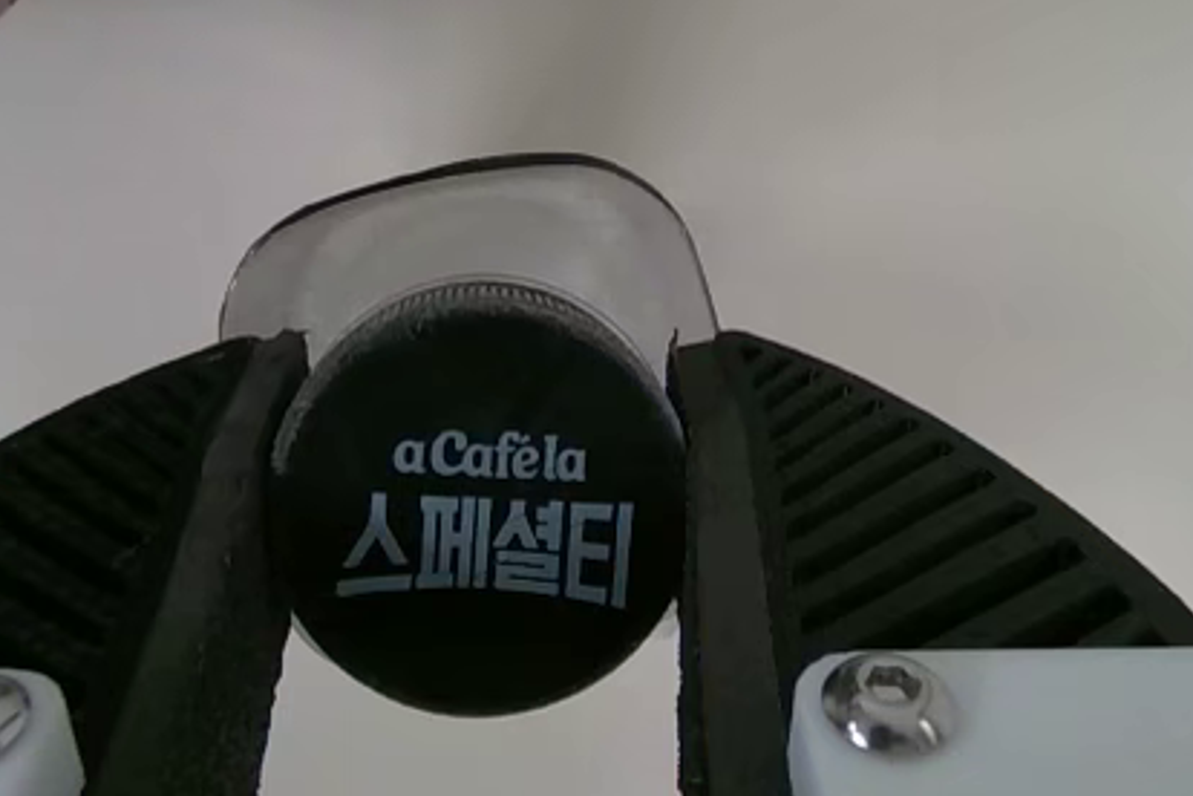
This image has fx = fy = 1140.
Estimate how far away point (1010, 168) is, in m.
0.330
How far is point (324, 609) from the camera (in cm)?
9.9
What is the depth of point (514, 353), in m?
0.096
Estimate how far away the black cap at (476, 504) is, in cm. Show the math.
Real size ≈ 3.8 cm
Endpoints: (476, 284), (476, 713)
Size in the image = 713 - 284 = 429 px
Depth = focal length × real size / size in the image = 1140 × 3.8 / 429 = 10.1 cm
